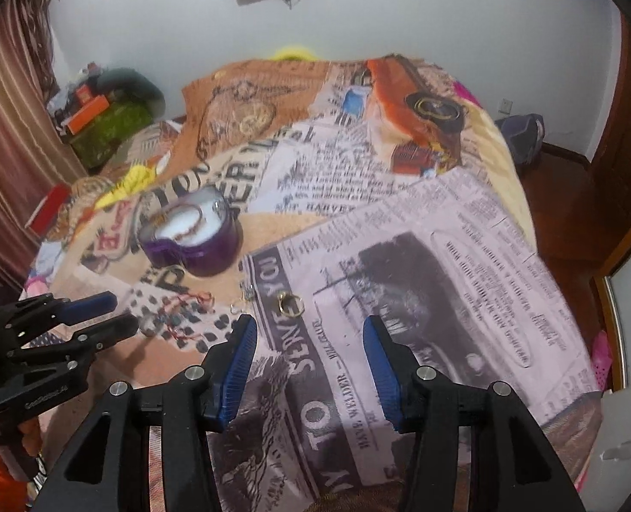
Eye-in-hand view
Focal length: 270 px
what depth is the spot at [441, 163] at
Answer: Depth: 0.277 m.
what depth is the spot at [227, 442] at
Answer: Depth: 0.106 m.
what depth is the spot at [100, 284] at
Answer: Depth: 0.230 m.
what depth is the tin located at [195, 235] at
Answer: Depth: 0.224 m.
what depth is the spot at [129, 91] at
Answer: Depth: 1.071 m.
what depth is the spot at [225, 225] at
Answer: Depth: 0.216 m.
